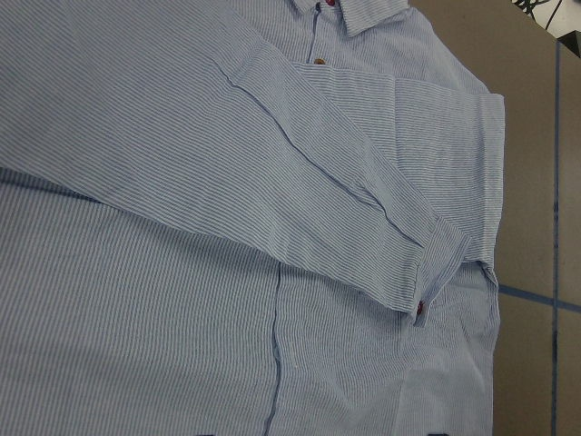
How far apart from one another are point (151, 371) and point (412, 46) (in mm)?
403

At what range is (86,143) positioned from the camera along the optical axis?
0.901ft

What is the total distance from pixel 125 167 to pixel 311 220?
6.00 inches

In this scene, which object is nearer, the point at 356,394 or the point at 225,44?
the point at 225,44

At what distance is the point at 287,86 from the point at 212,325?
0.678 feet

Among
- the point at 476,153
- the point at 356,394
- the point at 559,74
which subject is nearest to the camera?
the point at 356,394

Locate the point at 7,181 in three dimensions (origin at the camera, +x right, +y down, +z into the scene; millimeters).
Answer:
(-171, -24, 253)

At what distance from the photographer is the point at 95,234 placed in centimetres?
27.2

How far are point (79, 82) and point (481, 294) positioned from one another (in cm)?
43.7

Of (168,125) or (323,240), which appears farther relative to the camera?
(323,240)

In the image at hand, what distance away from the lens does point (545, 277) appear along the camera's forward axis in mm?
547

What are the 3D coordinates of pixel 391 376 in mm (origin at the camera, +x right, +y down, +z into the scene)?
(92, 142, 385)

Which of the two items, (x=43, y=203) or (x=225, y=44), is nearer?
(x=43, y=203)

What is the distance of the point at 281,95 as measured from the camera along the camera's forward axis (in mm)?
358

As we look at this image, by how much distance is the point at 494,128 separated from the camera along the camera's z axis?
0.508 meters

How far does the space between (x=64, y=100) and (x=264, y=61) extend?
0.159 m

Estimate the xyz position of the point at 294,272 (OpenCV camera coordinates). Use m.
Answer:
(0.003, 0.042, 0.348)

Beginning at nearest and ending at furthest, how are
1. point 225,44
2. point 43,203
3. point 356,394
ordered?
point 43,203
point 225,44
point 356,394

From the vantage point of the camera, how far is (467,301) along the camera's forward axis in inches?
17.95

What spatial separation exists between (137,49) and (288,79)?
4.91 inches

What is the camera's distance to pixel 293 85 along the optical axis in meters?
0.367

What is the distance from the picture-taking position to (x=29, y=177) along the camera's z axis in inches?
10.18

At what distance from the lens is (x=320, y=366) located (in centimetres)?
34.6
